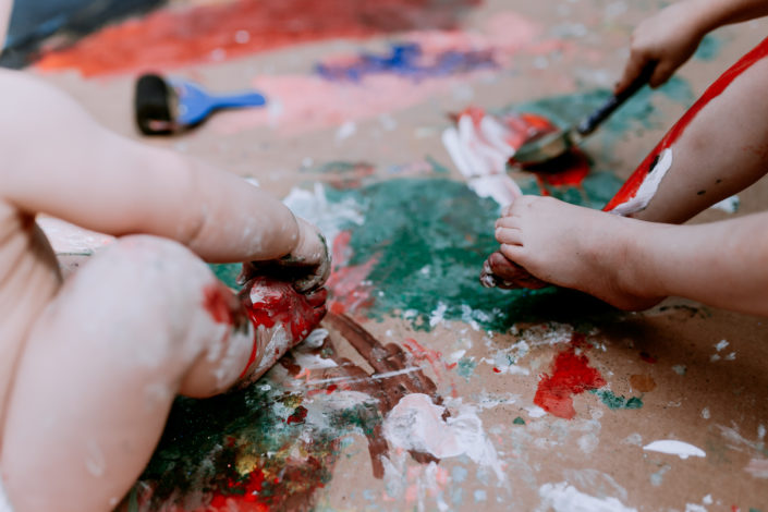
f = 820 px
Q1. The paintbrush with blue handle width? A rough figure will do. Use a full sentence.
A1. Measured across, the paintbrush with blue handle comes to 60mm.

